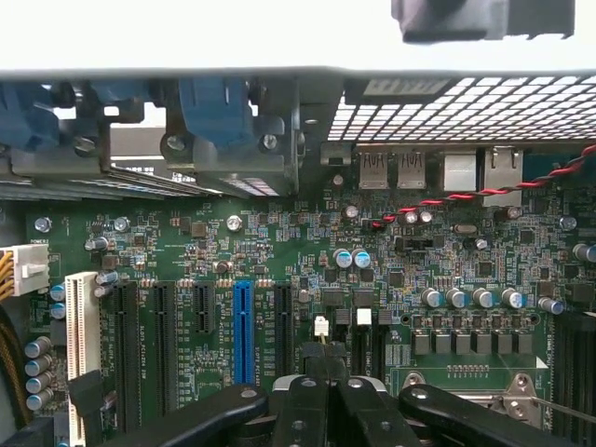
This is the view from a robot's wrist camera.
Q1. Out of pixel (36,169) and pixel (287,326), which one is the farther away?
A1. pixel (287,326)

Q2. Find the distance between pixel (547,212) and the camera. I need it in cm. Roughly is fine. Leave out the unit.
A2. 19

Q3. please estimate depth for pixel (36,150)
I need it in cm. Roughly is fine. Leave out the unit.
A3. 8

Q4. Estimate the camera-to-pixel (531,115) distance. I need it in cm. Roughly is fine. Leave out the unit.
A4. 10

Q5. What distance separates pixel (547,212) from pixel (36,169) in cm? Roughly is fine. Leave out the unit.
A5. 21

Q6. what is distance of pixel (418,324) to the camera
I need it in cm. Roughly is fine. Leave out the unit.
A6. 19

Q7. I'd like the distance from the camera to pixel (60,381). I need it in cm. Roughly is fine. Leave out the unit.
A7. 19

